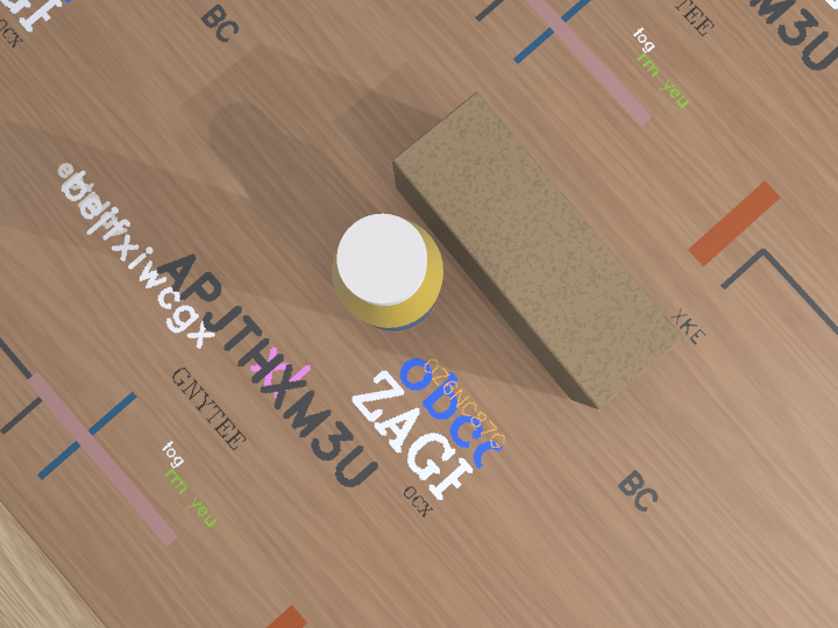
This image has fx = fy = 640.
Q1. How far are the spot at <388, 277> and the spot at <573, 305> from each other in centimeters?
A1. 10.2 cm

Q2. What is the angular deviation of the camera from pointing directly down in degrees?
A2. 3°

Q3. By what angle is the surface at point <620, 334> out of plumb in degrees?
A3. 90°

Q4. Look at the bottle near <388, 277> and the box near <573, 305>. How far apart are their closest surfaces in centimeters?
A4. 1.2 cm

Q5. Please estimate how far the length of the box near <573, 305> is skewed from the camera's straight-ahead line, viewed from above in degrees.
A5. 37°

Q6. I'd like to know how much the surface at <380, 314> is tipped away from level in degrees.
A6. 70°

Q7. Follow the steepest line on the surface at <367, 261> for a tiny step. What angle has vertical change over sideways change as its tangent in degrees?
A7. 0°

